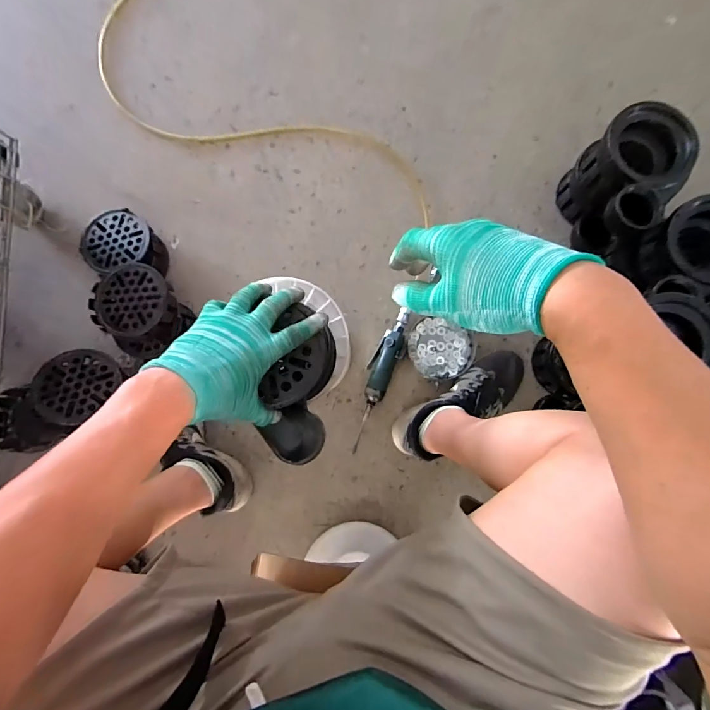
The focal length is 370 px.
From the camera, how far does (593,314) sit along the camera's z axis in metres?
0.21

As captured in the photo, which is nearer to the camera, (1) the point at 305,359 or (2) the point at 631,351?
(2) the point at 631,351

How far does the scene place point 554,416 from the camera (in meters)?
0.37

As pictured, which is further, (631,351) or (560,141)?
(560,141)

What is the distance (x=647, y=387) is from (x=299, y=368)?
339 millimetres

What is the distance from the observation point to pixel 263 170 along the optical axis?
30.61 inches

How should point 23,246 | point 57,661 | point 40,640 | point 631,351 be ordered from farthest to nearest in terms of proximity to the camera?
point 23,246, point 57,661, point 40,640, point 631,351

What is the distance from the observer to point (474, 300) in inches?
9.88

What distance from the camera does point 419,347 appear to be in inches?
29.26

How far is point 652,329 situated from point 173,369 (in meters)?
0.36

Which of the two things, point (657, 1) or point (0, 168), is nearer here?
point (0, 168)

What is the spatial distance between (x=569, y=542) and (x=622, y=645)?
7.4 centimetres

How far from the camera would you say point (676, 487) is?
0.19m

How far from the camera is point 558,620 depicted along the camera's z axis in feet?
0.90

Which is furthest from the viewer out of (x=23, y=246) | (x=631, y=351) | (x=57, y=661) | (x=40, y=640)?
(x=23, y=246)

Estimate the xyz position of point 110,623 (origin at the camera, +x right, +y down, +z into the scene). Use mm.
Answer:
(-220, 243, 336)

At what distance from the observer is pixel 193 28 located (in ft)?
2.61

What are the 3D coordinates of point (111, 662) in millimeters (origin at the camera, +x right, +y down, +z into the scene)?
(-214, 271, 328)

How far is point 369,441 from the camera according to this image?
74.6 centimetres

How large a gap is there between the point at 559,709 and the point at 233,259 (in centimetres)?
79.8

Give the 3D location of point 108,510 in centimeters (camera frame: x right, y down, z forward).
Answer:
(-18.7, 11.9, 28.6)

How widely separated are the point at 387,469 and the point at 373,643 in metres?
0.41

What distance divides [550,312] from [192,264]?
2.408 feet
